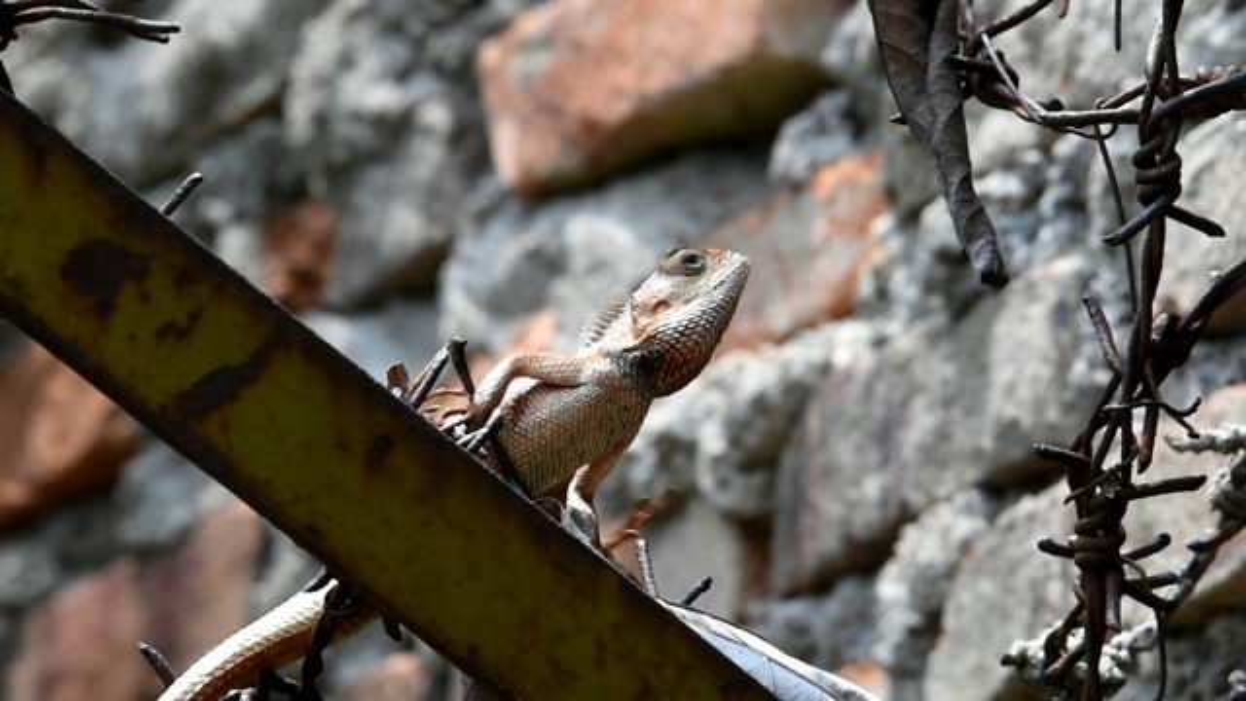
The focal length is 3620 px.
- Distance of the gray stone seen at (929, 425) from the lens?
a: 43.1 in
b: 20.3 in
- a
